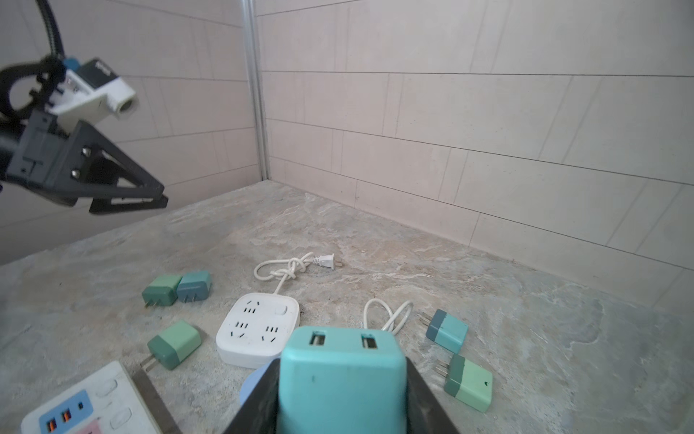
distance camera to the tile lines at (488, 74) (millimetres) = 470
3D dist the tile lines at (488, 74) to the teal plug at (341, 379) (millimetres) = 594
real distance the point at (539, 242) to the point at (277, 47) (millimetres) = 846
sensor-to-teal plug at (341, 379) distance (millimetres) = 72
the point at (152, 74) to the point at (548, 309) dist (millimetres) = 982
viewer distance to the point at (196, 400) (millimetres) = 278
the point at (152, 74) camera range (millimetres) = 614
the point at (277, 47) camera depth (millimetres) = 735
